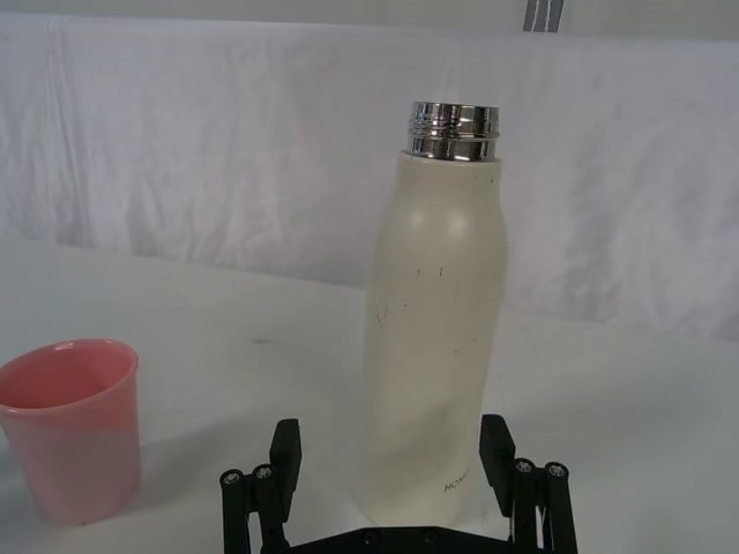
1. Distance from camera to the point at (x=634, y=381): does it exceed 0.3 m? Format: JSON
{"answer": true}
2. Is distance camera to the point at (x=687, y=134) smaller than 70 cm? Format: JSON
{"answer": true}
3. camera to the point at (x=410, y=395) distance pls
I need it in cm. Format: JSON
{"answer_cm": 21.5}
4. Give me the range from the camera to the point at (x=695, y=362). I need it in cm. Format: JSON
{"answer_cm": 45.9}
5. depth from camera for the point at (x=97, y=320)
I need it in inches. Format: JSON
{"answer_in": 18.4}
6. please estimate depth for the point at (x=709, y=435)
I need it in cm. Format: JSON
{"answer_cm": 35.3}
